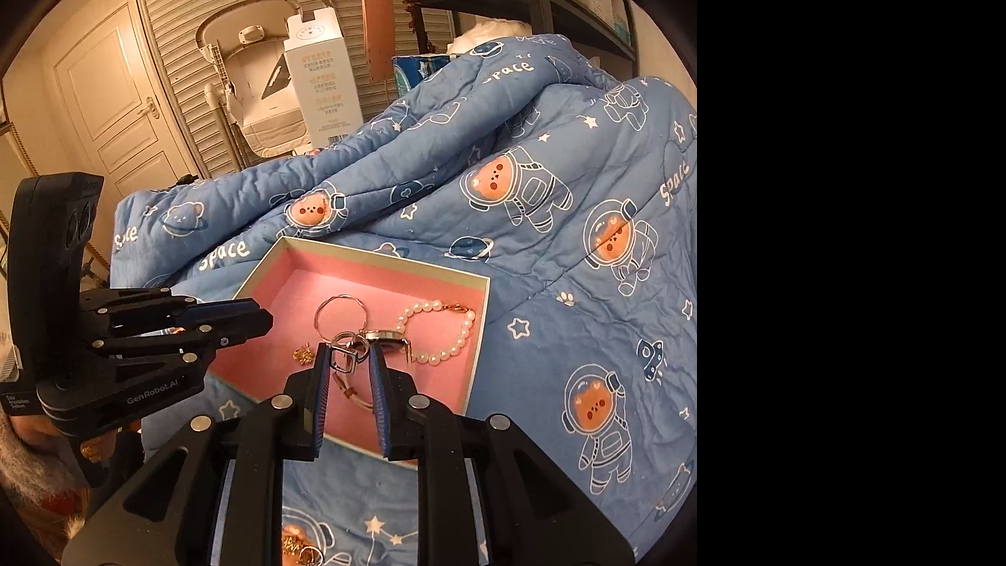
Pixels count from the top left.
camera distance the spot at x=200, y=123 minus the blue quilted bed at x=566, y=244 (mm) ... 836
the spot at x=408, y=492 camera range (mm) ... 140
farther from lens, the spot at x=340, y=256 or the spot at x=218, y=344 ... spot at x=340, y=256
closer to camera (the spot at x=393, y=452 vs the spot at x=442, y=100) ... spot at x=393, y=452
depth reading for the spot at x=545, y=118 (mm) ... 202
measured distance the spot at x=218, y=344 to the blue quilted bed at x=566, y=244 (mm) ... 307
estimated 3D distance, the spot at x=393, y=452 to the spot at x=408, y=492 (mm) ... 125
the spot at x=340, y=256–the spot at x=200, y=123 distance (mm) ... 1330
